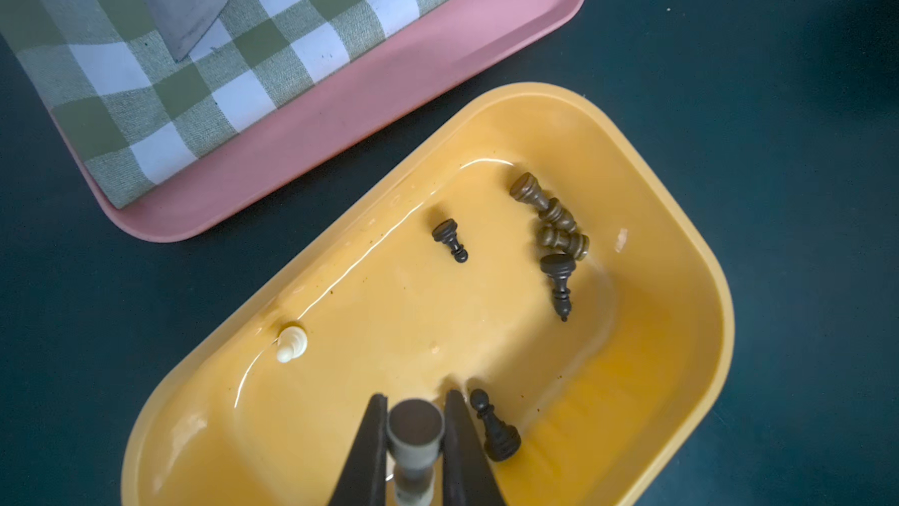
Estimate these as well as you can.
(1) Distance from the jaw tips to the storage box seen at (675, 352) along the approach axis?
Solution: ~6.0 centimeters
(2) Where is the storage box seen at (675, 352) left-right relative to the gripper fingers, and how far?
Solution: right 13.0 centimeters
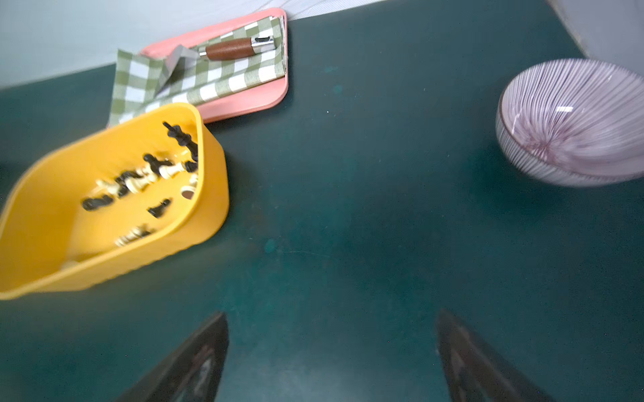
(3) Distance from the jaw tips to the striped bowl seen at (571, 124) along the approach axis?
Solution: ~16.3 centimeters
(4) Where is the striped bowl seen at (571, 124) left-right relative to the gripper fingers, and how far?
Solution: right 23.5 centimeters
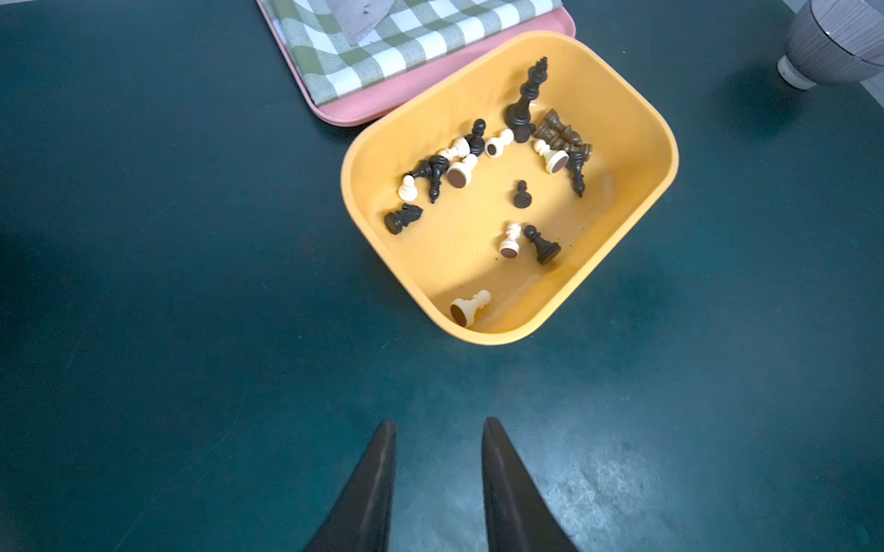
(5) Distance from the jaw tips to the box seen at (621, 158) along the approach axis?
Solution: ~22.7 centimeters
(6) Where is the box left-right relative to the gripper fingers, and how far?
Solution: right 16.5 centimeters
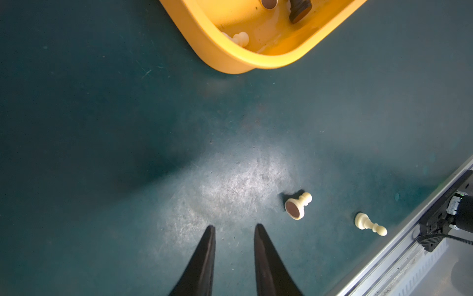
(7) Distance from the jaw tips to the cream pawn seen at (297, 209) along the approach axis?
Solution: ~6.5 centimeters
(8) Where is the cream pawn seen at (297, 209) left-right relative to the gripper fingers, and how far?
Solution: right 6.7 centimeters
